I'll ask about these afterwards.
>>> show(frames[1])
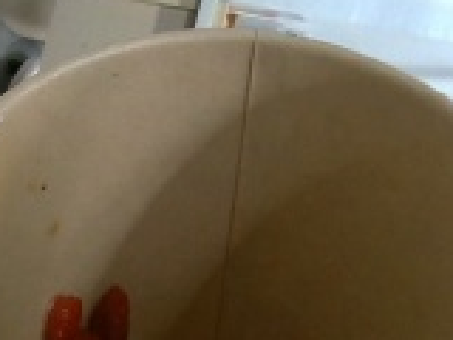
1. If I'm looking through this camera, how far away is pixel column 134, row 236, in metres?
0.117 m.
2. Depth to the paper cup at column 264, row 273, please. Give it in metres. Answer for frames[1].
0.132 m.
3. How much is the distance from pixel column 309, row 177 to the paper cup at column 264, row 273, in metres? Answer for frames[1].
0.031 m.
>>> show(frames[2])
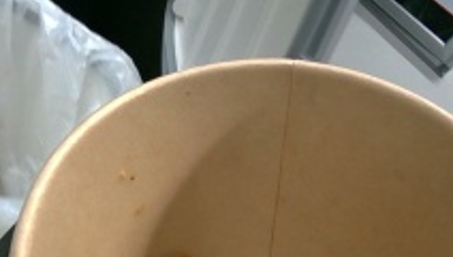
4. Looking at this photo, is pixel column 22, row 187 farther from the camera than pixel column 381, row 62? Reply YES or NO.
NO.
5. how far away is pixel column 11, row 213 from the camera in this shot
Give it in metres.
0.157 m.
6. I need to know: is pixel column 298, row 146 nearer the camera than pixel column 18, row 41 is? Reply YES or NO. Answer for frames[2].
YES.
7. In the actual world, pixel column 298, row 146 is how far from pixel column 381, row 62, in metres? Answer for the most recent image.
1.501 m.
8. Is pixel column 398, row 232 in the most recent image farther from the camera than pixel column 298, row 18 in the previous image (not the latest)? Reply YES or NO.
NO.
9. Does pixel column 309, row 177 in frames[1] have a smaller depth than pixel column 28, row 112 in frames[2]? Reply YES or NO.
YES.
